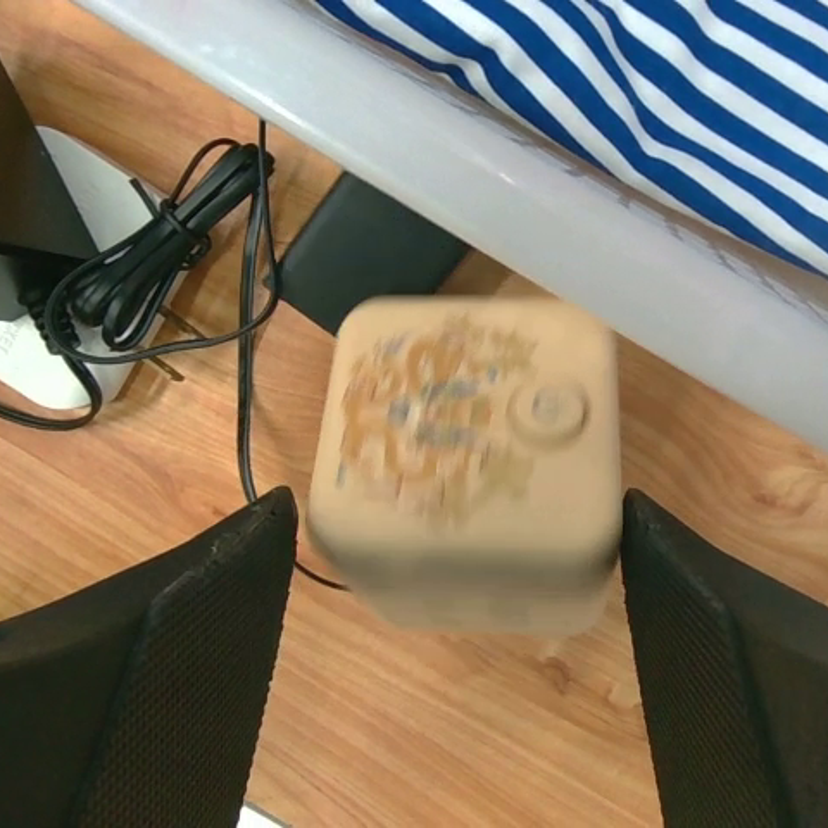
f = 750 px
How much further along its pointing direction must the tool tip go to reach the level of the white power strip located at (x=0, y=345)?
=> 5.7 centimeters ahead.
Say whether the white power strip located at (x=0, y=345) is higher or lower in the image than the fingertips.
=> In the image, the white power strip located at (x=0, y=345) appears higher than the fingertips.
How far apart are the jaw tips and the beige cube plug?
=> Distance is 2.2 centimeters.
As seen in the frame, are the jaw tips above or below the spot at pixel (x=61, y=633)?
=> The jaw tips appear above the spot at pixel (x=61, y=633) in the frame.
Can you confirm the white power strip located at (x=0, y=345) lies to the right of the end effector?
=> no
